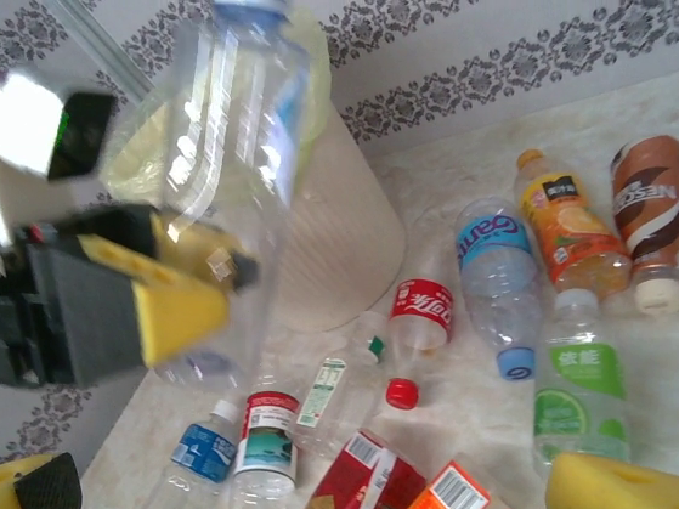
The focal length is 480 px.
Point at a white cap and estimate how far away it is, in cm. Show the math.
Pixel: (658, 297)
Edge pixels: (660, 278), (660, 315)
Size in the image = 315 − 278 = 37 px
Physical size ≈ 3.0 cm
Depth = focal length × physical size ÷ size in the image = 480 × 3.0 ÷ 37 = 38.9 cm
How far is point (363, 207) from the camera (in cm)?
54.7
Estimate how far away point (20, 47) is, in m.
0.764
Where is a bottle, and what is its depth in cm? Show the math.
Pixel: (499, 284)
Edge pixels: (462, 294), (538, 284)
Size in the image = √((538 − 462)² + (294 − 284)²) = 77 px
Physical size ≈ 6.7 cm
Depth = focal length × physical size ÷ size in the image = 480 × 6.7 ÷ 77 = 41.8 cm
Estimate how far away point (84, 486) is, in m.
0.731
